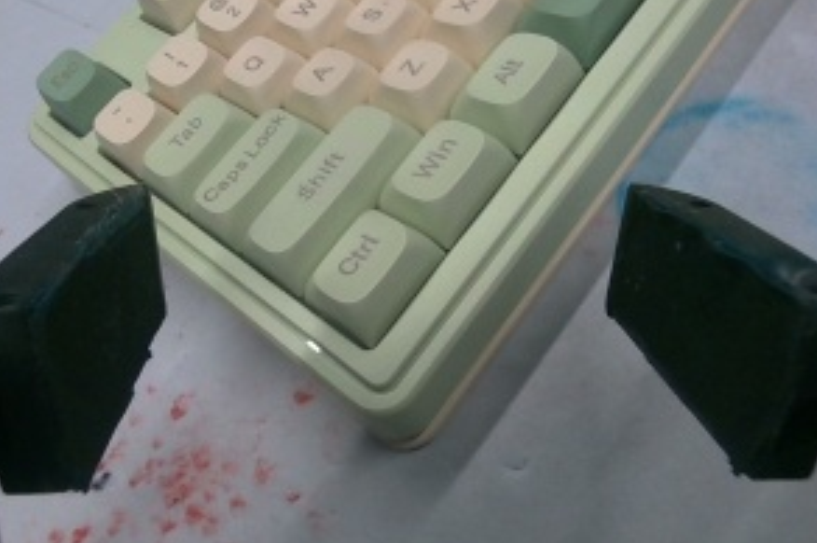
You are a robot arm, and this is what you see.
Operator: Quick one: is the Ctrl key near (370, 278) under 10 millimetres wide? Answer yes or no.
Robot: No.
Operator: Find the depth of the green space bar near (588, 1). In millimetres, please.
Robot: 118 millimetres from the camera.
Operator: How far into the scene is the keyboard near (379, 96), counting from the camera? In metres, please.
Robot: Around 0.128 metres.
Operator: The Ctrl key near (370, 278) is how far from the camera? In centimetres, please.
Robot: It's roughly 10.7 centimetres from the lens.
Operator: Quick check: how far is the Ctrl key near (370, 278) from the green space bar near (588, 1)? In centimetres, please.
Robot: Estimated: 7.0 centimetres.
